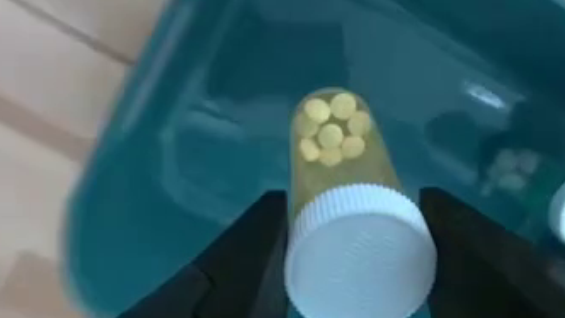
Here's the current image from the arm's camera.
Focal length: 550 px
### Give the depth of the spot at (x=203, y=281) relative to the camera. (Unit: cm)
7.2 cm

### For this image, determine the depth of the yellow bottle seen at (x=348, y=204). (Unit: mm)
89 mm

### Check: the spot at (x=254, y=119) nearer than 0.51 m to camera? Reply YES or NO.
YES

